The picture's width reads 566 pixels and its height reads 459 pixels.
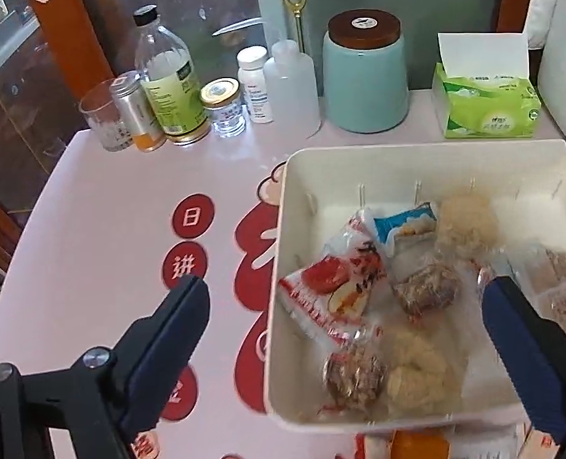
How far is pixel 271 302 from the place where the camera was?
10.62 inches

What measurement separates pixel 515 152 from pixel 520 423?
259mm

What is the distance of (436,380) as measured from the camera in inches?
10.31

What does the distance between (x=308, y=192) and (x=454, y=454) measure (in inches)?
11.06

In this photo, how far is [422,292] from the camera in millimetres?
295

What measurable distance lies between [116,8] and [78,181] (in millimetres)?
261

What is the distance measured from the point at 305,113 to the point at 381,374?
0.32 m

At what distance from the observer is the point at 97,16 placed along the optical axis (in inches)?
17.56

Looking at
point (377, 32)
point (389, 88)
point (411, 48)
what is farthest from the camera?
point (411, 48)

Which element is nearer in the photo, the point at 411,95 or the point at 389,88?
the point at 389,88

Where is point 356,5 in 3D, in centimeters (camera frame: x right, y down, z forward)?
(9.2, -30.0, 43.9)

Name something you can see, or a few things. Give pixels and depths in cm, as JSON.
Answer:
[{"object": "green tissue box", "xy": [486, 101], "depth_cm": 38.4}, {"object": "teal jar", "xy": [366, 76], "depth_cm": 39.5}]

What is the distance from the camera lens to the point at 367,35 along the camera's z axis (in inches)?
14.67

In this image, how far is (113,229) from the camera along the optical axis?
17.87 inches

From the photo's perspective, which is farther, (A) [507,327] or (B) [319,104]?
(B) [319,104]

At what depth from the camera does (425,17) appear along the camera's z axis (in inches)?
17.52

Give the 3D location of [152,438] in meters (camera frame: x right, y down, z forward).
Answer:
(-0.129, 0.199, 0.305)

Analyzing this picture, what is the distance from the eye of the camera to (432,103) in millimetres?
482
